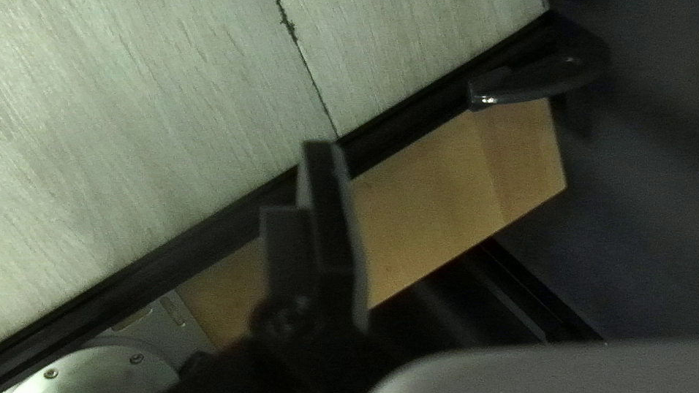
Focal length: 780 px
**If you stretched a string from the dark frame rail at column 104, row 297 straight to the point at column 583, row 298, how long would it be, in metres? Round it. Just the number.**
0.50

**At what distance from the camera does the point at column 312, row 186 appear, in metres? Round it. Just the number.**
0.13

**Find the distance between the point at column 240, row 25 and the camera. Measure in metres. Round it. Just the number.**
0.44

**What distance separates the dark frame rail at column 104, row 297 from the camera, in metres? Round it. Just the number.**
0.48

**distance camera the point at column 91, row 153
Measure in metres. Round it. Just the number.**
0.44

**Less than 0.7 m between the lens and the point at column 181, row 14? (Y/N)**
Y

